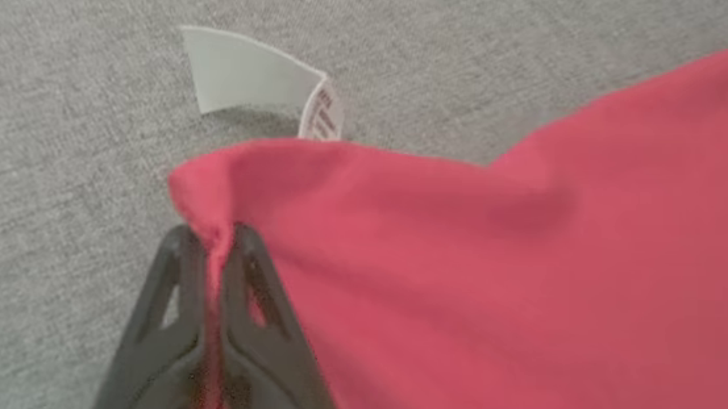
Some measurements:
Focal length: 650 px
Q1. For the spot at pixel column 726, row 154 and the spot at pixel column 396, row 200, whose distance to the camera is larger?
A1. the spot at pixel column 726, row 154

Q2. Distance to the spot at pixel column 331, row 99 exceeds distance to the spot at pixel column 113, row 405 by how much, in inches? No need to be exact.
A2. around 3 inches

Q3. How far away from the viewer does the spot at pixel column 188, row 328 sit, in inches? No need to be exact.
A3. around 3 inches

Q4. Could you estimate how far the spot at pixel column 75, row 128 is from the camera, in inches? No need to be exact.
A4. around 5 inches

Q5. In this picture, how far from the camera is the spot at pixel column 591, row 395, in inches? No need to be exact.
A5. around 5 inches

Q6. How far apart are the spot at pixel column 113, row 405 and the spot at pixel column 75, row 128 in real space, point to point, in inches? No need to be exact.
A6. around 3 inches

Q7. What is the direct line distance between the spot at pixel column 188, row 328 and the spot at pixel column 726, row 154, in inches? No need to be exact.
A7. around 6 inches

